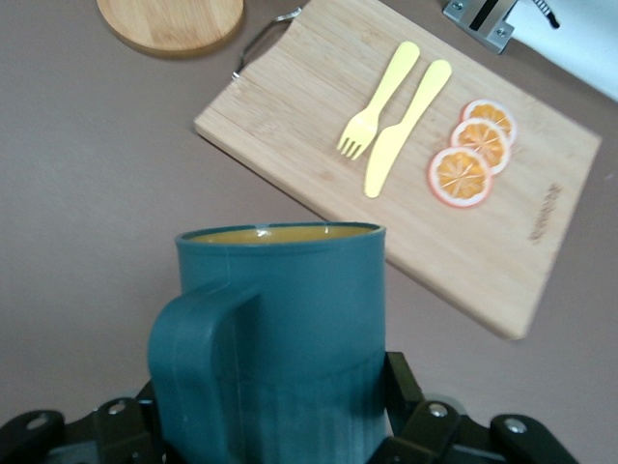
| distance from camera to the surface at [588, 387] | 31.4 cm |
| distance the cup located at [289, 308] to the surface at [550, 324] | 32.1 cm |
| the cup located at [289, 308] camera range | 9.6 cm |
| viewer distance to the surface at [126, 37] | 34.3 cm |
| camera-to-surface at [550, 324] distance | 32.6 cm |
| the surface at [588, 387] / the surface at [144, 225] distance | 39.3 cm |
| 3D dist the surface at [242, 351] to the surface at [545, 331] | 32.1 cm |
